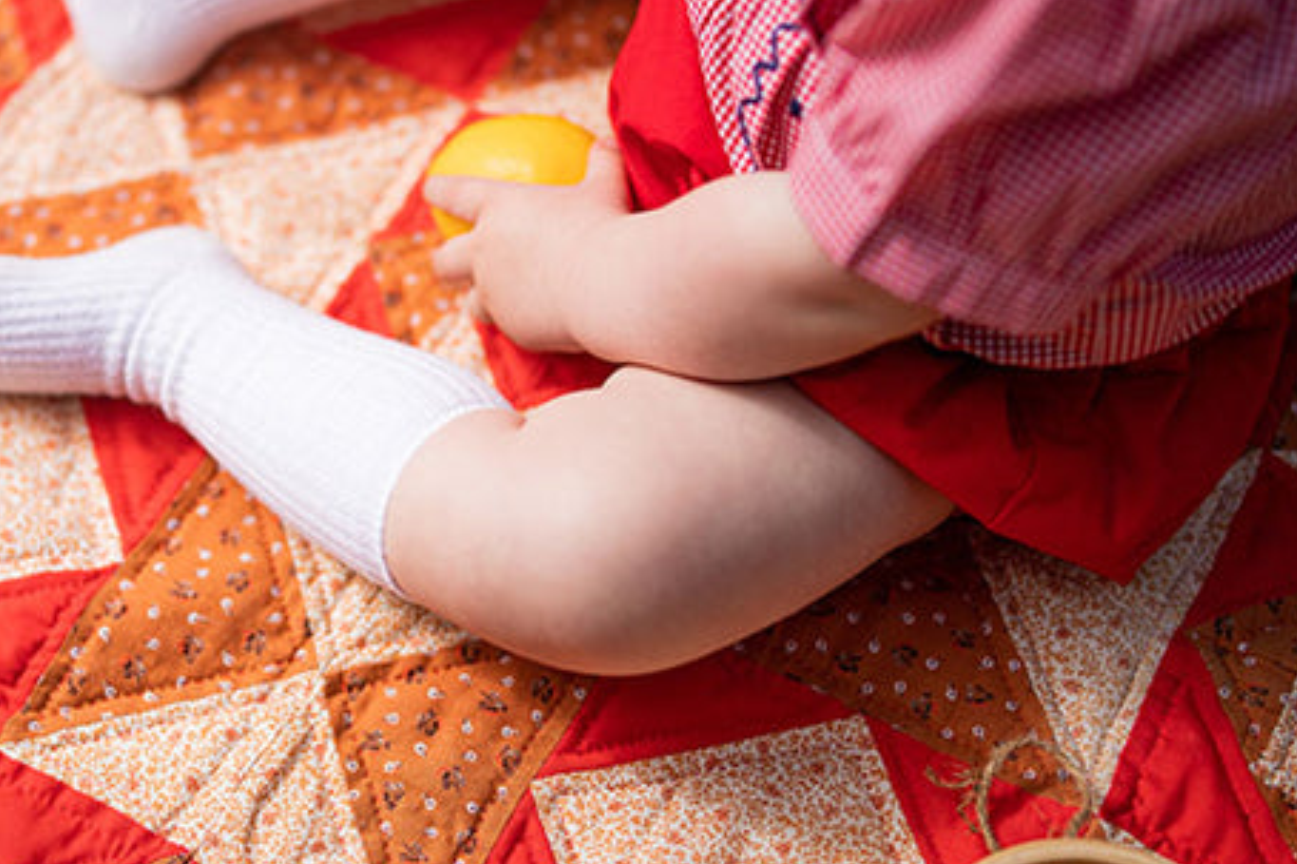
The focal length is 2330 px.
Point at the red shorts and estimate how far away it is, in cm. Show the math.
Position in the image: (959, 403)
Opposite edges: (611, 112), (1198, 500)
Span in pixels = √((1198 - 611)² + (500 - 112)²) = 704 px
Actual span ≈ 21.9 cm
Depth = focal length × actual span / span in pixels = 2330 × 21.9 / 704 = 72.5 cm
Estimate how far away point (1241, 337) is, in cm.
74.4
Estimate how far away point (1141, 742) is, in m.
0.742
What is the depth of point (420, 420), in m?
0.744
